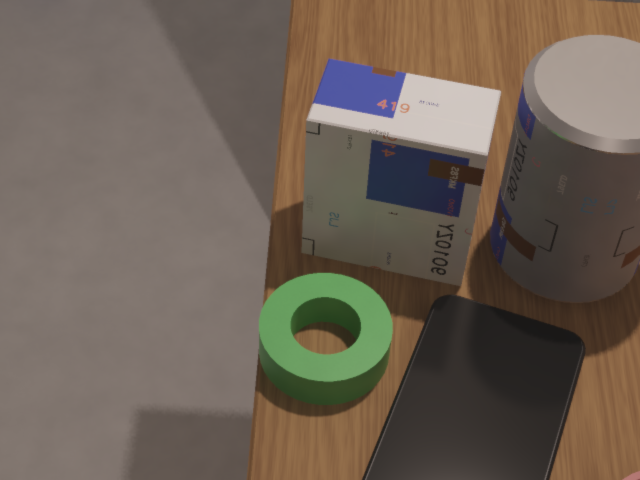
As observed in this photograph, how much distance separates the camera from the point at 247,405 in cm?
124.7

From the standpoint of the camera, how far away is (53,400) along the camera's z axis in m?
1.243

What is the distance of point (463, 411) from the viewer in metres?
0.530

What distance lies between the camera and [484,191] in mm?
627

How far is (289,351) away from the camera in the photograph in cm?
53.4

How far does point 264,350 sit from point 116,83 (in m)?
1.075

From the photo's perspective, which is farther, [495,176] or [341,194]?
[495,176]

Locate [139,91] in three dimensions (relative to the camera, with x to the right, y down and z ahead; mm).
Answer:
(-231, -190, 1546)

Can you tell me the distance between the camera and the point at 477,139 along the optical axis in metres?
0.521

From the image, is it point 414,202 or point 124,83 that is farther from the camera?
point 124,83

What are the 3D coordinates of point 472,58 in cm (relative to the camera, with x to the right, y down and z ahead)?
(8.8, -10.4, 69.4)

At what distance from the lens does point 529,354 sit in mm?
551

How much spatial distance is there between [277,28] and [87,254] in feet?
1.484

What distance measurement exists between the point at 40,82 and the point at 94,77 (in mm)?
69

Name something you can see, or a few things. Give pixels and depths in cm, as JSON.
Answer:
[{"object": "box", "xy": [395, 169], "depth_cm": 53.5}]

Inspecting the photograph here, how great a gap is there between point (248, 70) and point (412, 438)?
43.72 inches

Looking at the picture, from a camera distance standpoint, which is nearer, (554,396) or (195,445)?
(554,396)

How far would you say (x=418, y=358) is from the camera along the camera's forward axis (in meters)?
0.547
